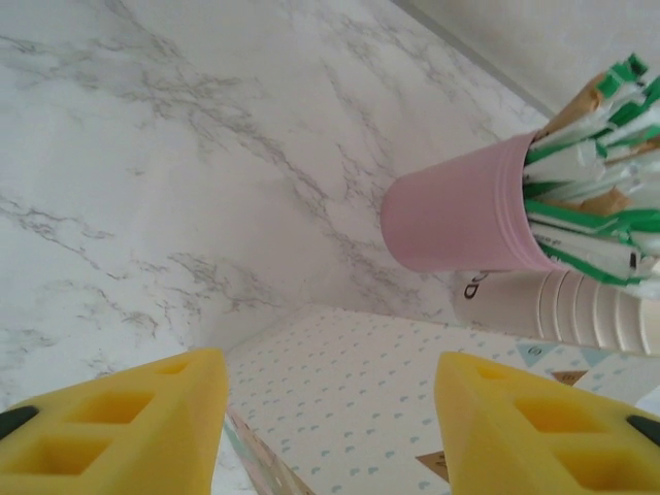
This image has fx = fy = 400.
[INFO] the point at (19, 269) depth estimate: 26.1 cm
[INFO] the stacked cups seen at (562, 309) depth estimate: 32.7 cm
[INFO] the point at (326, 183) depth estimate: 37.8 cm
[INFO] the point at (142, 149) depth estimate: 30.2 cm
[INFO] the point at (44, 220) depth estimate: 26.9 cm
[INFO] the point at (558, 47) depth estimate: 47.5 cm
